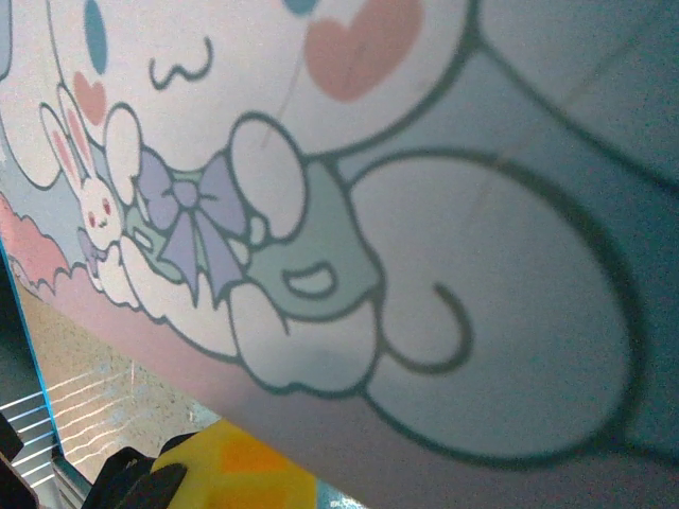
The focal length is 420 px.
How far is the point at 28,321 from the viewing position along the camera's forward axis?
1.382ft

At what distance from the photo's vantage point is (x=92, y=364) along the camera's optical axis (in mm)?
313

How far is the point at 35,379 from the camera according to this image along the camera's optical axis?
48.1 cm

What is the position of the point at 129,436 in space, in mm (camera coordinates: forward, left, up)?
(297, 153, -132)

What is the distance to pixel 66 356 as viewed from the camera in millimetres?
357

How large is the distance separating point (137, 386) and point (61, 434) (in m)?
0.27

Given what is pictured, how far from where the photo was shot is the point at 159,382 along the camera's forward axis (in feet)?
0.79

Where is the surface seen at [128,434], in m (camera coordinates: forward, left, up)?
(0.298, 0.154, -0.131)

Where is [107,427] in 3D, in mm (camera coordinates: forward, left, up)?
(327, 186, -138)

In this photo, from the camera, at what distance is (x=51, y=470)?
0.51 m

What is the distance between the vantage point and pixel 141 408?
0.882 feet

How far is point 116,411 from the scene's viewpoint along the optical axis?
0.30m

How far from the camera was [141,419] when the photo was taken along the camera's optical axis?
0.897 ft
